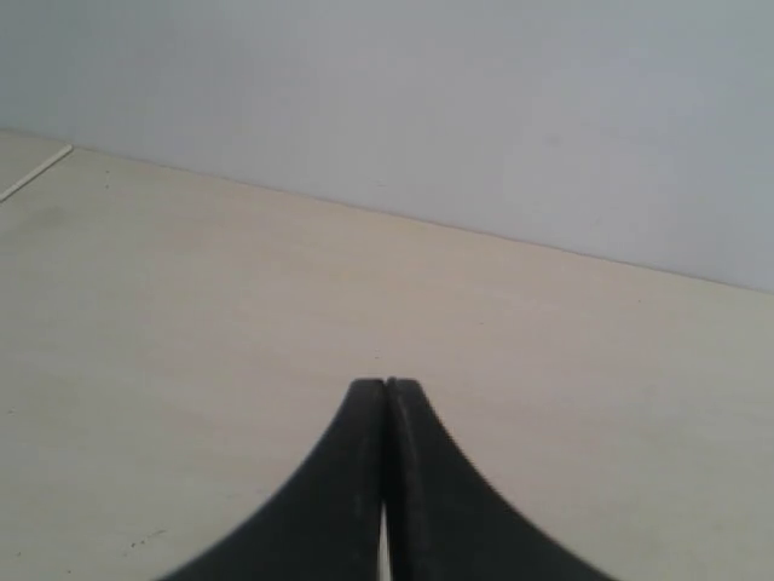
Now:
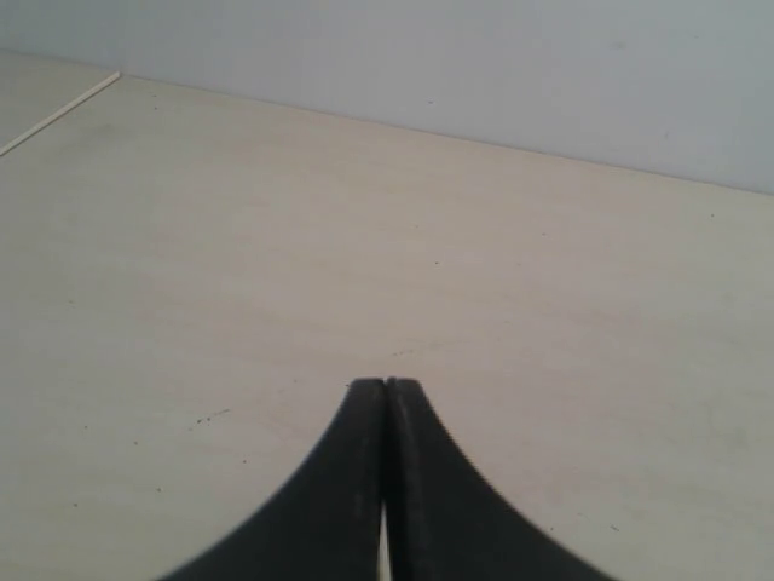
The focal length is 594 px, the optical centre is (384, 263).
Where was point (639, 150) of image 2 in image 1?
[573, 231]
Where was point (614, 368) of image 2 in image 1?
[540, 469]
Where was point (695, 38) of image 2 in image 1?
[622, 134]
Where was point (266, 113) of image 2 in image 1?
[217, 190]
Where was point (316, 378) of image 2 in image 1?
[251, 491]
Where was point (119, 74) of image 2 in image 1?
[69, 147]
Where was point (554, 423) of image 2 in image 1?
hidden
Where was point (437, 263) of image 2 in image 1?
[377, 356]
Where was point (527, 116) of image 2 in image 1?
[470, 198]
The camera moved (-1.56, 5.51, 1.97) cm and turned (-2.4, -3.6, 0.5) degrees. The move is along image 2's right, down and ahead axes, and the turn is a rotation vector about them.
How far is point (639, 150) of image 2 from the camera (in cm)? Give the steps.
In image 1: (573, 231)
Lens distortion: small
Without the rotation = (573, 231) rotated by (2.4, 3.6, -0.5) degrees = (615, 203)
Parallax in y = 203 − 150 = 53 px
Pixels from centre = 203 − 263 = -60 px
Depth = (focal length × move down − pixels from centre × move ahead) / parallax = (594 × 5.51 − (-60) × 1.97) / 53 = (3272.94 − (-118.2)) / 53 = 3391.14 / 53 = 64.0 cm
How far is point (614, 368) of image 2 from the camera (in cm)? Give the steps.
In image 1: (540, 469)
Lens distortion: small
Without the rotation = (540, 469) rotated by (2.4, 3.6, -0.5) degrees = (580, 444)
Parallax in y = 444 − 368 = 76 px
Pixels from centre = 444 − 263 = 181 px
Depth = (focal length × move down − pixels from centre × move ahead) / parallax = (594 × 5.51 − 181 × 1.97) / 76 = (3272.94 − 356.57) / 76 = 2916.37 / 76 = 38.4 cm
